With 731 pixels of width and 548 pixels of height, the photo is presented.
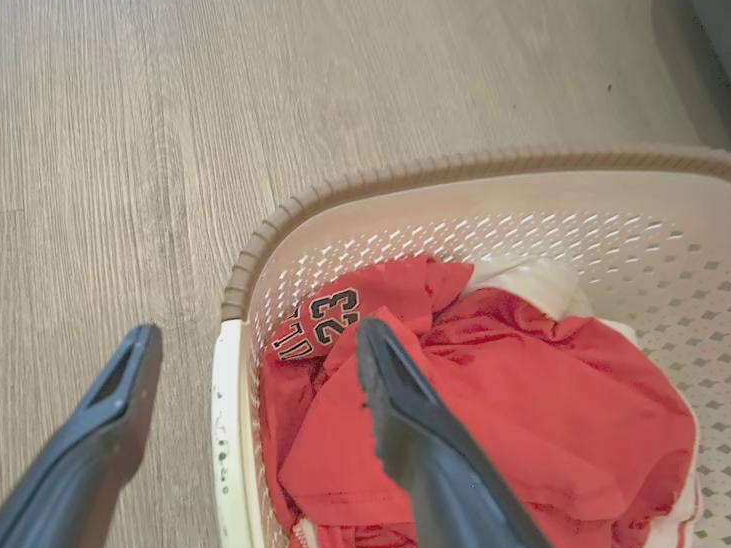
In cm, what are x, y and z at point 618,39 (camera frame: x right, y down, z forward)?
(23.9, -22.5, 51.0)

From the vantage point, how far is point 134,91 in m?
0.380

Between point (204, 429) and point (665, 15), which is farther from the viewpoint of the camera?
point (665, 15)

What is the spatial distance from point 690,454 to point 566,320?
3.82 inches

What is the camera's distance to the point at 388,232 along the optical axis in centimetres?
26.7

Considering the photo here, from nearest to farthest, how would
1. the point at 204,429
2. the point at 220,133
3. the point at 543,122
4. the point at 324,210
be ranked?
the point at 324,210, the point at 204,429, the point at 220,133, the point at 543,122

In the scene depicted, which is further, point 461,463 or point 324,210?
point 324,210

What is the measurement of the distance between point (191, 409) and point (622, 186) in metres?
0.287

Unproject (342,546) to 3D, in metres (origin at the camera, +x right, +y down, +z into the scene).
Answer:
(-0.013, 0.146, 0.262)

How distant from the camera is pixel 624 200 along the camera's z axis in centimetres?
28.9

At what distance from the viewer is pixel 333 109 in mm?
416

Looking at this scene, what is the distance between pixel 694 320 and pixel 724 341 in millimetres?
18

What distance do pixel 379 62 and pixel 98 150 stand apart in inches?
9.98

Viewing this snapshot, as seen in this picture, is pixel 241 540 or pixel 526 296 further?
pixel 526 296

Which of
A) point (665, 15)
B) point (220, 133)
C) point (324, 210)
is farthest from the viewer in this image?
point (665, 15)

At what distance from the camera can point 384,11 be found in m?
0.460

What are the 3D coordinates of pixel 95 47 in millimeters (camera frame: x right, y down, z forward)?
(-231, -197, 384)

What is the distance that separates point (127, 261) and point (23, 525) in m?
0.315

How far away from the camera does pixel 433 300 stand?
1.005 feet

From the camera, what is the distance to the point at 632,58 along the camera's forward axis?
507mm

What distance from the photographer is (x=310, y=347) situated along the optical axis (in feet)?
0.953

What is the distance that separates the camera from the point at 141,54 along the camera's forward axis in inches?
15.41

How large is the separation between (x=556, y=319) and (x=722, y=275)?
0.087 metres
